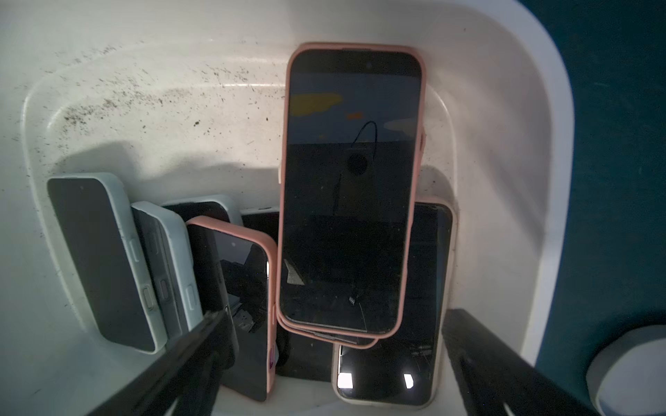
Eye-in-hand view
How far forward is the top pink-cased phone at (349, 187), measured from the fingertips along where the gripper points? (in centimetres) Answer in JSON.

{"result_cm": 6.4}

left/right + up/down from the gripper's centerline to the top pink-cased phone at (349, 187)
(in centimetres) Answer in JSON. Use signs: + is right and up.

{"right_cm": 0.5, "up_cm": 3.2}

